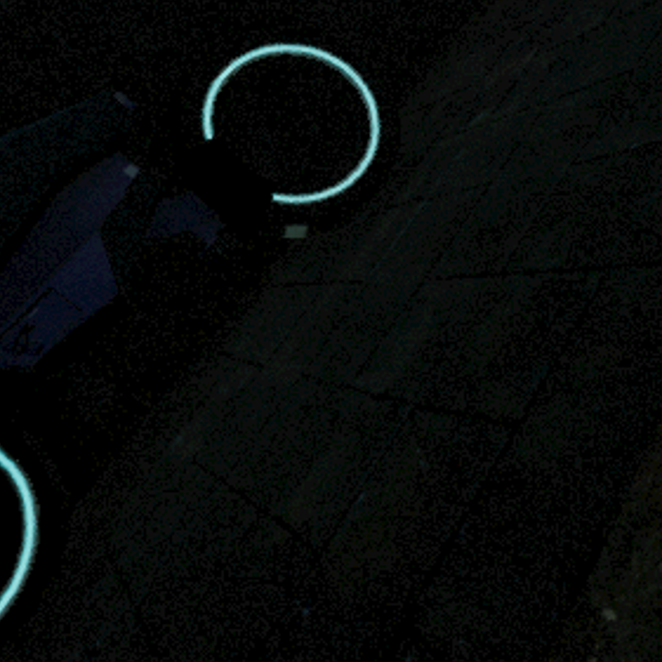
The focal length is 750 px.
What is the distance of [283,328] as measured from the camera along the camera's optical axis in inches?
127

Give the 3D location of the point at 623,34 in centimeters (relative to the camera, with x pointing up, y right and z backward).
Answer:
(105, 104, -243)

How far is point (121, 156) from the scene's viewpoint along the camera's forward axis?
329cm

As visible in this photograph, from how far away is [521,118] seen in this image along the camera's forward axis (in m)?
2.66

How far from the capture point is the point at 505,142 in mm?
2637

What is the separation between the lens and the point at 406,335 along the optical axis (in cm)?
224

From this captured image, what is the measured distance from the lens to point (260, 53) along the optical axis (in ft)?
11.3

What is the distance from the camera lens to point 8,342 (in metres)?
3.05

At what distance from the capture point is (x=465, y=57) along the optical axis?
156 inches

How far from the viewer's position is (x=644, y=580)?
42.6 inches
